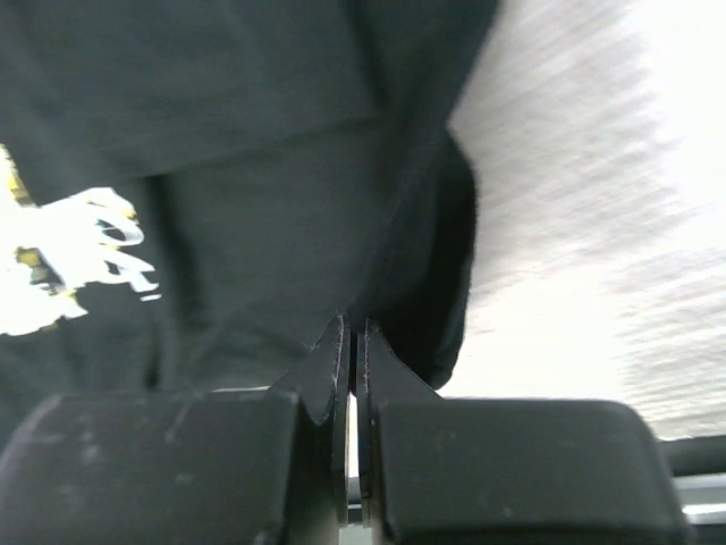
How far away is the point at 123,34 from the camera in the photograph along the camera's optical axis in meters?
0.163

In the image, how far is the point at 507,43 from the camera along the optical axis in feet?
0.452

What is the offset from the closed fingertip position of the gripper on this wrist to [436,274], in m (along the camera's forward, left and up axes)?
(0.025, -0.031, 0.017)

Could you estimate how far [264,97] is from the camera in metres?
0.160

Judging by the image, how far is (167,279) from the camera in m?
0.219

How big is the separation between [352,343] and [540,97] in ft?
0.324

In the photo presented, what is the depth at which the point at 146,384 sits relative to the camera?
0.254 meters

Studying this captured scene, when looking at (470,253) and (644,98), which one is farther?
(470,253)

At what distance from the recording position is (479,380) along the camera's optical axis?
7.91 inches

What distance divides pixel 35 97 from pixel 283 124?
112mm

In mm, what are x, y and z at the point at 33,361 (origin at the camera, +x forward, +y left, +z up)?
(290, 219, -59)

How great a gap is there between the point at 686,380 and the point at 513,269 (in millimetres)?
77

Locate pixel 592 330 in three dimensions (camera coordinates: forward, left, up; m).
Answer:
(0.172, -0.089, -0.023)

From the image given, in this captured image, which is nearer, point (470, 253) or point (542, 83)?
point (542, 83)

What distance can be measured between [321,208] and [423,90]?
0.197 feet

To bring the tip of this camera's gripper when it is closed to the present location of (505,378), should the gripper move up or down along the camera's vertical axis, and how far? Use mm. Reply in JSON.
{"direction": "down", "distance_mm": 29}

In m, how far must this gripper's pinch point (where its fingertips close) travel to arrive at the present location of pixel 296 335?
0.072

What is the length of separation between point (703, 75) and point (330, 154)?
117mm

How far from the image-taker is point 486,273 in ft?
0.580

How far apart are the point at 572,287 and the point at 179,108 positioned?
0.541 feet

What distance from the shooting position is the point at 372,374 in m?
0.092

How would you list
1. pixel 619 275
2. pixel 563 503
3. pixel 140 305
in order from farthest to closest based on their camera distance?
pixel 140 305, pixel 619 275, pixel 563 503

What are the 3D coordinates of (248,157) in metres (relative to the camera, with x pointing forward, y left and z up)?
(0.177, 0.046, 0.046)

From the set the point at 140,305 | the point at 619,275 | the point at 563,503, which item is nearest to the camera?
the point at 563,503

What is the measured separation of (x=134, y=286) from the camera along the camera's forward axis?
0.232m

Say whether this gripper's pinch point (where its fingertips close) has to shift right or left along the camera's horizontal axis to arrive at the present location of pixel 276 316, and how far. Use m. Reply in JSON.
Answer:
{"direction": "left", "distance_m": 0.040}

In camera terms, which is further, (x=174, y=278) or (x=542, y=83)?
(x=174, y=278)
